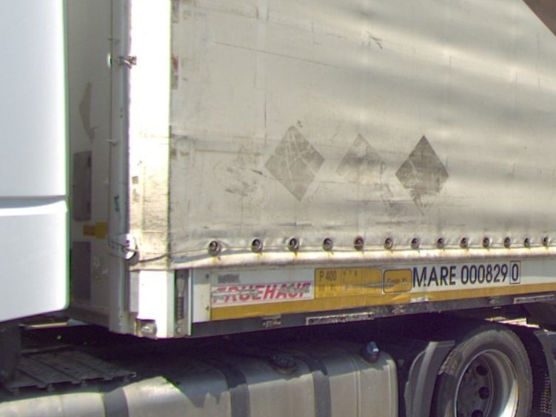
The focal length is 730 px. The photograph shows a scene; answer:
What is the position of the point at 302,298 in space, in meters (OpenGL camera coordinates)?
(0.12, -0.40, -3.37)

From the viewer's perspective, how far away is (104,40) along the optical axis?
3256 mm

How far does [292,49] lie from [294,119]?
1.01 ft

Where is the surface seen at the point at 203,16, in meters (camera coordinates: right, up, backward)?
(-0.30, 0.78, -3.20)

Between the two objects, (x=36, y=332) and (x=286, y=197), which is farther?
(x=36, y=332)

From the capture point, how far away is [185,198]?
127 inches

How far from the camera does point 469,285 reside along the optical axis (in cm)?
412

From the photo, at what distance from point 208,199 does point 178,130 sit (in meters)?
0.32

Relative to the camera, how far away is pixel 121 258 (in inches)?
143

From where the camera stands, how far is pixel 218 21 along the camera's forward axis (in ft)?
10.5

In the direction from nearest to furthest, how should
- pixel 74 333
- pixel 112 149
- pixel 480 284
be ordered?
1. pixel 112 149
2. pixel 480 284
3. pixel 74 333

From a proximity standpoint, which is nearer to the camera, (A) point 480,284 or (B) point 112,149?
(B) point 112,149

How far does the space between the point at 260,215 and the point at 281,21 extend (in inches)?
33.8

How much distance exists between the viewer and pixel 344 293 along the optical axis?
11.7 ft

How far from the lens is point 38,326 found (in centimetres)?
437

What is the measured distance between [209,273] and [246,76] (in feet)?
2.79

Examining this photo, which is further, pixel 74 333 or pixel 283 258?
pixel 74 333

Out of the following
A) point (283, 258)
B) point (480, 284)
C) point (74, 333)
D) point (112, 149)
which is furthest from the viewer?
point (74, 333)

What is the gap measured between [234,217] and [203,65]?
0.63 meters

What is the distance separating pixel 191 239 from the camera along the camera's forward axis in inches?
126

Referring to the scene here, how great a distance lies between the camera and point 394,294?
12.4ft

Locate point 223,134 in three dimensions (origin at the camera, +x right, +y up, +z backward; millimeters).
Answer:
(-226, 305, -3243)

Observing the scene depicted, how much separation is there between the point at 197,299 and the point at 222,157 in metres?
0.59
